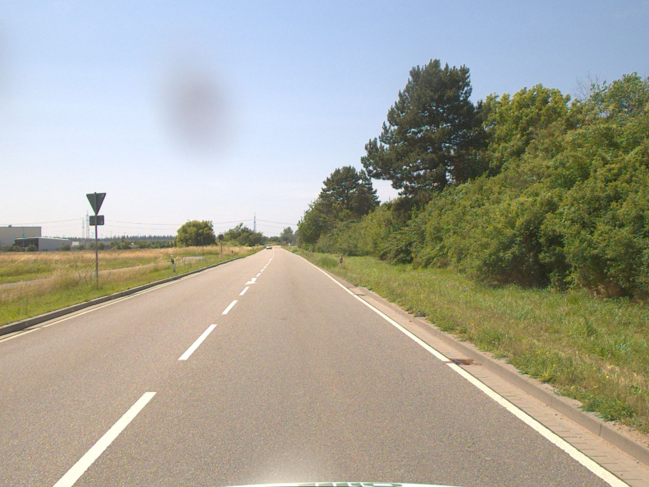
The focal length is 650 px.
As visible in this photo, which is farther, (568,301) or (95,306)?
(95,306)

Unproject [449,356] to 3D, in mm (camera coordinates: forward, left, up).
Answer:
(9259, -1756, -1508)

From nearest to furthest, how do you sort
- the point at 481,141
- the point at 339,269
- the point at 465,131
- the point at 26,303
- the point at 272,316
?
1. the point at 272,316
2. the point at 26,303
3. the point at 339,269
4. the point at 481,141
5. the point at 465,131

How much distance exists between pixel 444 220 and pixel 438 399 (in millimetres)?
27509

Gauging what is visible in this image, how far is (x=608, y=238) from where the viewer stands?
1514 centimetres

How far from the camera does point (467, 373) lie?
8.02 meters

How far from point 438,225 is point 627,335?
22503mm

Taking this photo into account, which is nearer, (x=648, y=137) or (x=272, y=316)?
(x=272, y=316)

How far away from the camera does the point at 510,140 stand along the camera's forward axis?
40.6 m

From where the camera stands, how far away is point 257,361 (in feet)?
28.9

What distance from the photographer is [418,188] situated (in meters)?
41.8

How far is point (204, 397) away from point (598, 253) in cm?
1116

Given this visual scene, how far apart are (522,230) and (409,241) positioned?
2073 cm

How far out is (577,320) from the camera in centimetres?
1185

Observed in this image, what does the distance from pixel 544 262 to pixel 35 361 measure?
51.8 feet

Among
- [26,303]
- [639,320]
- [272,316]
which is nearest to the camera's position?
[639,320]

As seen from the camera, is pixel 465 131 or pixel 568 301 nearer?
pixel 568 301

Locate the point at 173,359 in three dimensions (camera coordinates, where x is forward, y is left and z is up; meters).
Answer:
(8.88, 2.06, -1.51)

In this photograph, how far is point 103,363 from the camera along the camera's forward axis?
8.97 meters

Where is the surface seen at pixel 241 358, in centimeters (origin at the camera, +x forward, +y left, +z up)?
(903, 115, -152)

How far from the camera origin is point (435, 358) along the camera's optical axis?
899 centimetres

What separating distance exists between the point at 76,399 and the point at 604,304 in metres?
10.7

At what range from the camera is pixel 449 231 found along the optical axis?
32337 mm
